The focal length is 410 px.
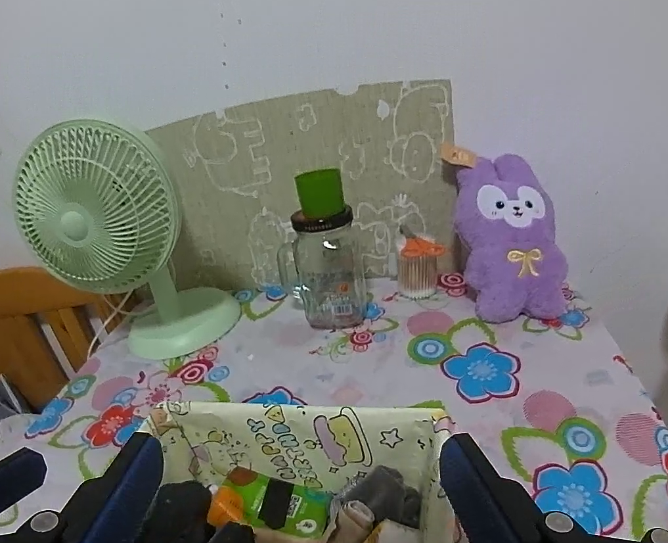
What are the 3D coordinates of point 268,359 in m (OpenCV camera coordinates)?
(-0.075, 0.101, 0.455)

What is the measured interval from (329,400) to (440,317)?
0.185 meters

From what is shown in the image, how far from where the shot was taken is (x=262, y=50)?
1.610ft

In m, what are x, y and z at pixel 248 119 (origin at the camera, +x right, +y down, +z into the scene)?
(-0.115, -0.216, 0.535)

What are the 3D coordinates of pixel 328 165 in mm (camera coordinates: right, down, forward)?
(-6, -149, 555)

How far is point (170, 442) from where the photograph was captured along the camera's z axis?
244 mm

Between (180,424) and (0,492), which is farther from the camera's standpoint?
(180,424)

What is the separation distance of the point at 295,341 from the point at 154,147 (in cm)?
27.6

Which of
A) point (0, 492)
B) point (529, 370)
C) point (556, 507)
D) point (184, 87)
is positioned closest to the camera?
point (0, 492)

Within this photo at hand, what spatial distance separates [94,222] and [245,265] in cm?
29.0

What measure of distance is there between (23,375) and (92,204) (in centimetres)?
72.7

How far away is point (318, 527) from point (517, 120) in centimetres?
53.6

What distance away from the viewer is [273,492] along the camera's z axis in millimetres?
233

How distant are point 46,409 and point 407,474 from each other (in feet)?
1.507

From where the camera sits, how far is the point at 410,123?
52.0 cm

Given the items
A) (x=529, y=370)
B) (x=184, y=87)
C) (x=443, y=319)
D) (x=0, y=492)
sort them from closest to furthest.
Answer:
(x=0, y=492), (x=529, y=370), (x=443, y=319), (x=184, y=87)

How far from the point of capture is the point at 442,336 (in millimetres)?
447

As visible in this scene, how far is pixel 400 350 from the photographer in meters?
0.432

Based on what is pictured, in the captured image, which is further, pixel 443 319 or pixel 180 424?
pixel 443 319

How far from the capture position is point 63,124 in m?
0.330

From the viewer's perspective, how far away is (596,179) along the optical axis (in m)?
0.510

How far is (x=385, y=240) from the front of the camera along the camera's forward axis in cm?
59.2

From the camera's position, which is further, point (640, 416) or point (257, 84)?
point (257, 84)
